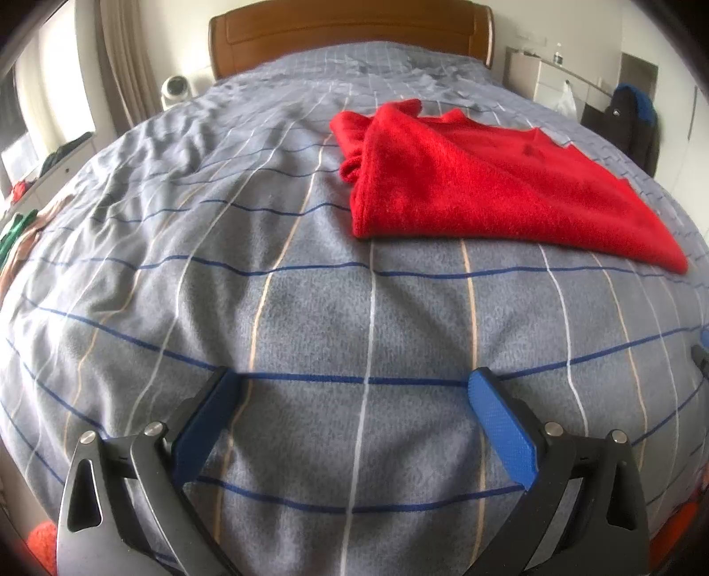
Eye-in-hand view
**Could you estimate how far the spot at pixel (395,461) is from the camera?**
about 7.2 cm

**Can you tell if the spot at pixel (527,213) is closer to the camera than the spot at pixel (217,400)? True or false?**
false

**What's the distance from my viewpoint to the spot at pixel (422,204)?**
about 13.0 cm

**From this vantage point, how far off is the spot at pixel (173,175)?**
about 21.5 cm

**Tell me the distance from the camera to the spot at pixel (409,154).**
about 14.5 cm

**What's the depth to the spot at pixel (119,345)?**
about 9.5 cm

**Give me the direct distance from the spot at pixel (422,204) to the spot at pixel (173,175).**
about 24.4 cm

